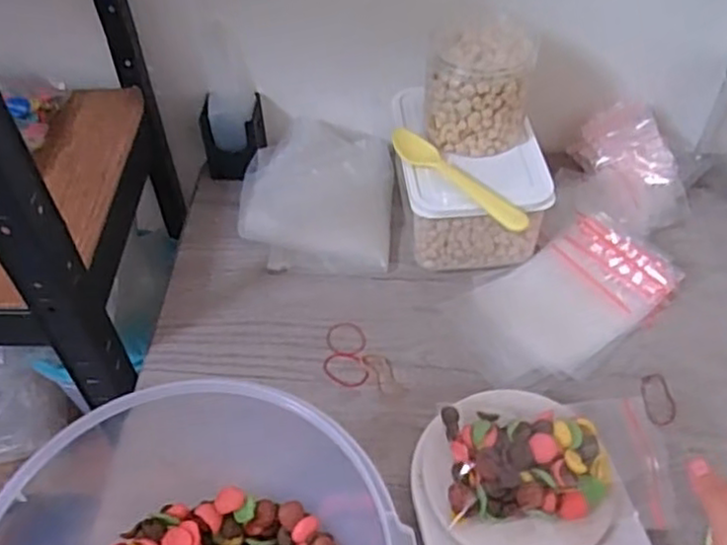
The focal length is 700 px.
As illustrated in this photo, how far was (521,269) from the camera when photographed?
2.224 ft

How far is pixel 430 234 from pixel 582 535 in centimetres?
28.6

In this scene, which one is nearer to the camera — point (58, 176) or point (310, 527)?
point (310, 527)

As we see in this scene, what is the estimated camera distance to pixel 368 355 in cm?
62.5

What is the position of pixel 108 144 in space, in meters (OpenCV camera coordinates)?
(-0.261, -0.131, 0.700)

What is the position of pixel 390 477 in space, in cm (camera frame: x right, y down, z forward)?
(2.1, 15.9, 54.4)

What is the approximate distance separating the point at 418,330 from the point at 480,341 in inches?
2.22

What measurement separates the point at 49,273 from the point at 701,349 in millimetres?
547

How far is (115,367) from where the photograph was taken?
2.057 ft

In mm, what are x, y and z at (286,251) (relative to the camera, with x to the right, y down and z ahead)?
(-76, -21, 692)

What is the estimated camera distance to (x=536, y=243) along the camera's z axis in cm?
68.5

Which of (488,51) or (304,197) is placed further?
(304,197)

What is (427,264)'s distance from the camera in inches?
26.80

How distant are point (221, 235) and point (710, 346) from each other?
1.541 feet

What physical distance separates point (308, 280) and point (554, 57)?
362 millimetres

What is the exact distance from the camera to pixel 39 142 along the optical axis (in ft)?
2.21

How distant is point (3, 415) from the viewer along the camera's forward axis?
797 millimetres

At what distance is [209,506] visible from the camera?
0.46m

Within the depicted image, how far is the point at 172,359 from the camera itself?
0.63m

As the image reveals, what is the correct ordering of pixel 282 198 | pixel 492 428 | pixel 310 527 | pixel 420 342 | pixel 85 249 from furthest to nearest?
pixel 282 198 > pixel 420 342 > pixel 85 249 > pixel 492 428 > pixel 310 527

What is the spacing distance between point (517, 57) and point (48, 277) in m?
0.43

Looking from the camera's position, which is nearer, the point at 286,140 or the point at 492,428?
the point at 492,428

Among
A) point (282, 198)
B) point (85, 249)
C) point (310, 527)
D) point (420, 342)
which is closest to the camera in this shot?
point (310, 527)
